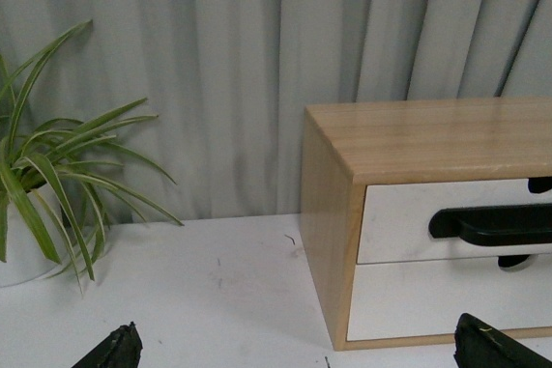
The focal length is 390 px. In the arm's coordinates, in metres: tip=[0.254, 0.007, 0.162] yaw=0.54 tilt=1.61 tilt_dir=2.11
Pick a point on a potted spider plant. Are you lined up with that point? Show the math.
Potted spider plant: at (0, 193)
Where the gripper would land if lowered straight down: below the picture
Gap right in the picture: about -0.288 m
Gap up in the picture: about 0.322 m
Picture right, in the arm's axes = (cos(yaw), sin(yaw)) = (cos(0.54), sin(0.54)) = (0.858, 0.514)
Picture up, in the arm's axes = (-sin(yaw), cos(yaw)) = (-0.514, 0.858)
Move = gap right * picture right + gap up * picture up = -0.288 * (0.858, 0.514) + 0.322 * (-0.514, 0.858) = (-0.413, 0.128) m
Goal = tip + move = (0.254, 0.007) + (-0.413, 0.128) = (-0.159, 0.135) m
Distance to move = sqrt((-0.413)^2 + 0.128^2) = 0.432 m
Lined up (within 0.02 m)? 0.432 >= 0.02, so no
